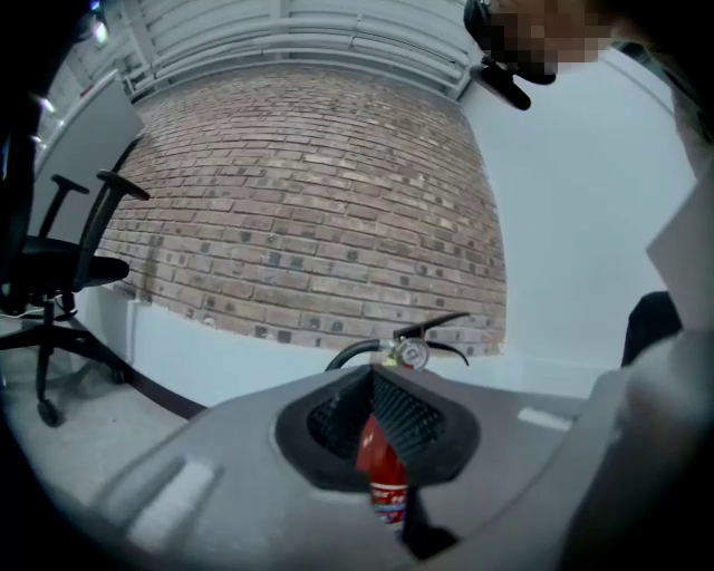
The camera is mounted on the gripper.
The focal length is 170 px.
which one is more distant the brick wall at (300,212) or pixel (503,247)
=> Between pixel (503,247) and the brick wall at (300,212), the one that lies farther from the camera is pixel (503,247).
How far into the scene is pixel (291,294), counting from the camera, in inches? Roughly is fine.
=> The estimated depth of pixel (291,294) from the camera is 19 in.
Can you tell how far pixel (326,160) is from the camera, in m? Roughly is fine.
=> Measured from the camera, pixel (326,160) is 0.59 m away.
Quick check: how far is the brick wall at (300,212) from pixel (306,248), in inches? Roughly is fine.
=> From the brick wall at (300,212) to pixel (306,248) it is 5 in.
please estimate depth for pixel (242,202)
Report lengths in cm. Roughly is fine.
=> In this image, the depth of pixel (242,202) is roughly 49 cm.
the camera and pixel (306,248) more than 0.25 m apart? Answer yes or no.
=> yes
